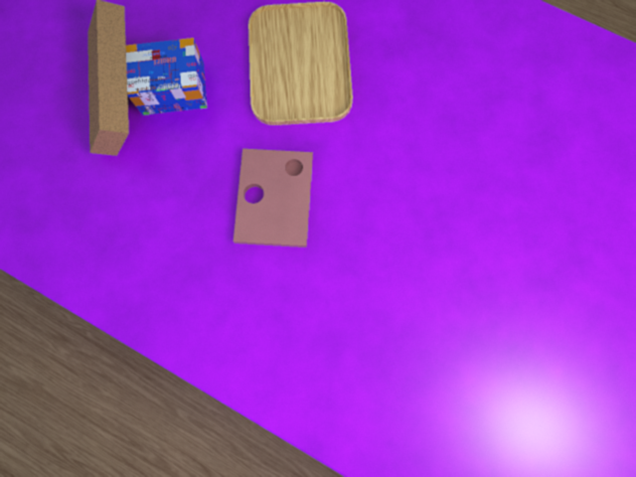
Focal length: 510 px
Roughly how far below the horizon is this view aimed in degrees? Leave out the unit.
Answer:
77
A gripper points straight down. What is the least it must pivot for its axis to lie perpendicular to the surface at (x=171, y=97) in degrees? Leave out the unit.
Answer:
90
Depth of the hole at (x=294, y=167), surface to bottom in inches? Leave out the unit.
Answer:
0.4
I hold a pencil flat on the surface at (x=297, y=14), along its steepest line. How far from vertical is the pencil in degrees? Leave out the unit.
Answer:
90
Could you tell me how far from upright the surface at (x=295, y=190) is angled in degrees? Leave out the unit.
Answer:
90
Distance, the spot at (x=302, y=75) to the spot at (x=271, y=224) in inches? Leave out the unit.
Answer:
8.5
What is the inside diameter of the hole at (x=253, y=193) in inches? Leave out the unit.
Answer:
1.1
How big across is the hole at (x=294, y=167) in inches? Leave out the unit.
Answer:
0.9
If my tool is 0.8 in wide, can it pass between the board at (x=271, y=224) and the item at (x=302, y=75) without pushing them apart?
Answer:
Yep.
